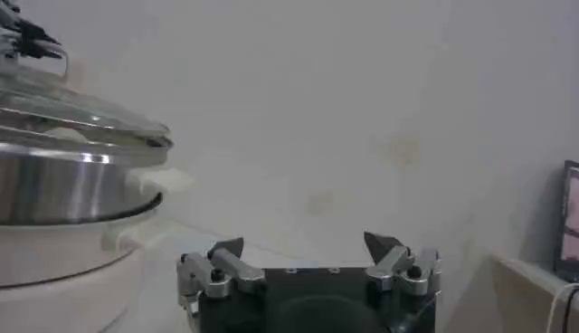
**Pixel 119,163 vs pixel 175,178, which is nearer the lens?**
Pixel 119,163.

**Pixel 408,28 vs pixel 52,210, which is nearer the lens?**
Pixel 52,210.

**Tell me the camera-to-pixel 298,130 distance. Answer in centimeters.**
Around 65.4 cm.

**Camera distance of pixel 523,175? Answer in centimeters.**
Around 65.5 cm.

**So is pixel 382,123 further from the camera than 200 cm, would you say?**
No.

